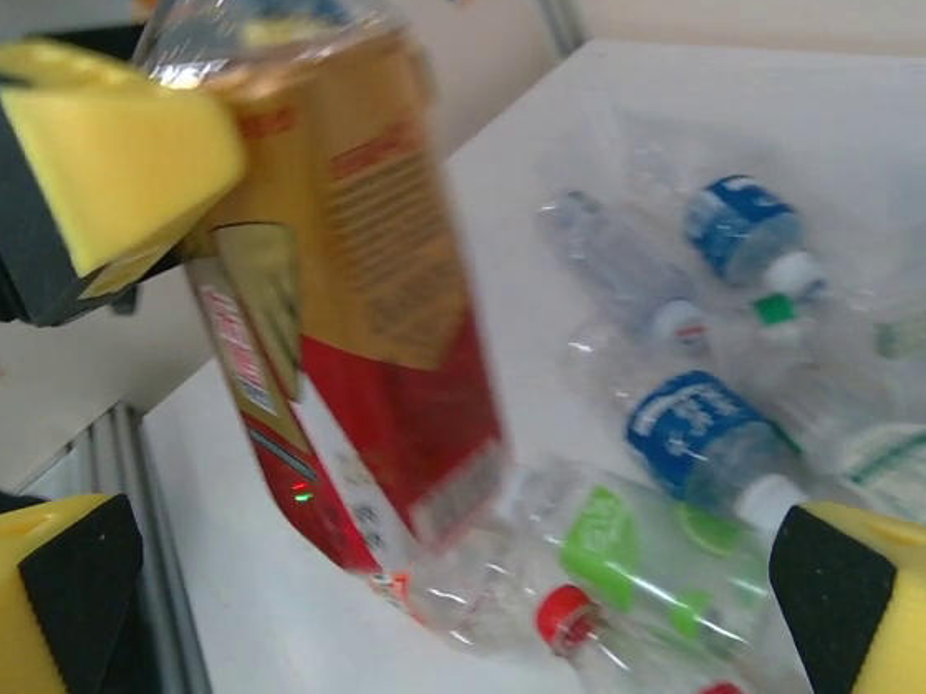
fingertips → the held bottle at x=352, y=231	6.6 centimeters.
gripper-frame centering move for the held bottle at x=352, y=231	Left: 2.1 centimeters / up: 2.4 centimeters.
